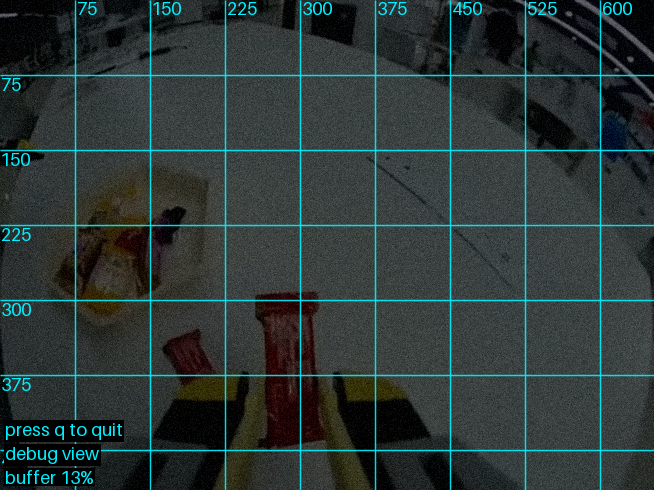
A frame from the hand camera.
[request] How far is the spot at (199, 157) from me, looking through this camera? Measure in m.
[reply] 0.382 m
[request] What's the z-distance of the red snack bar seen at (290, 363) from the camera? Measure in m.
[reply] 0.132 m
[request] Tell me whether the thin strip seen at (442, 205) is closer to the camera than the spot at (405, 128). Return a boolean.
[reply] true
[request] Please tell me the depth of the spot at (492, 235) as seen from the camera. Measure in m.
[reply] 0.370 m
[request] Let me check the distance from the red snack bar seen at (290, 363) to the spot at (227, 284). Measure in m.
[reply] 0.154 m
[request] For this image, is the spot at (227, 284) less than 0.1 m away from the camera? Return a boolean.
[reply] false
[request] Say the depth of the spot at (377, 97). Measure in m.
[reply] 0.620 m
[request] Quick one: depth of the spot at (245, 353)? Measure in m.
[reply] 0.225 m
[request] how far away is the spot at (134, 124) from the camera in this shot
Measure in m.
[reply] 0.435 m
